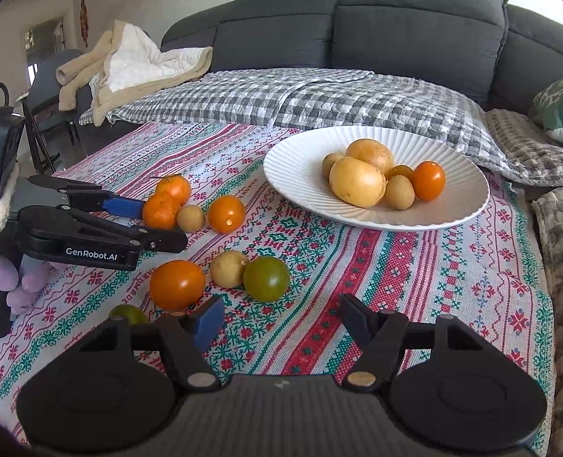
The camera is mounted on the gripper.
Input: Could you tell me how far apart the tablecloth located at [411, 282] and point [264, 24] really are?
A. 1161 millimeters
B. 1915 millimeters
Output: A. 1161 millimeters
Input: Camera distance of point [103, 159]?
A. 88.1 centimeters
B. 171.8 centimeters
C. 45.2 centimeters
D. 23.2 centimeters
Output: C. 45.2 centimeters
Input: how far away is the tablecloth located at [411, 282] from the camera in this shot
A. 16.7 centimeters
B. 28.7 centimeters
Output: A. 16.7 centimeters
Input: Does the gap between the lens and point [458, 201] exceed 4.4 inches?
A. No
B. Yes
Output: B. Yes
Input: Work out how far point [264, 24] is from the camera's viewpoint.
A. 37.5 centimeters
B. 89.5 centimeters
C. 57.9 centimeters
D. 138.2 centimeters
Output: B. 89.5 centimeters
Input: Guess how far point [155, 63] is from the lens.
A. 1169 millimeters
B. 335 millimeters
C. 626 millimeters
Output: A. 1169 millimeters
